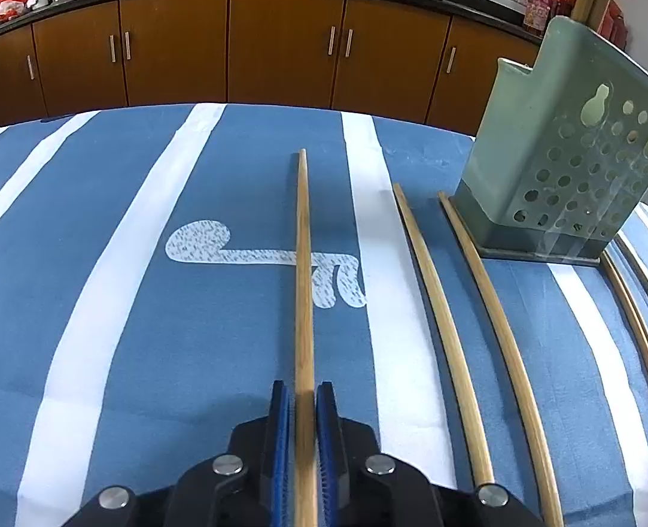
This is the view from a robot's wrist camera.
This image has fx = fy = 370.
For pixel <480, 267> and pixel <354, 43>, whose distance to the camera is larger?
Pixel <354, 43> is further away.
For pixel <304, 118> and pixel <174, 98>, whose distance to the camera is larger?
Pixel <174, 98> is further away.
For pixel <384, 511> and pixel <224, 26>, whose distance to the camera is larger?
Pixel <224, 26> is further away.
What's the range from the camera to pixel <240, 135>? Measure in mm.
Roughly 265 millimetres from the viewpoint.
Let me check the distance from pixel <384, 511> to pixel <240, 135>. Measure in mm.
The distance is about 263 millimetres.
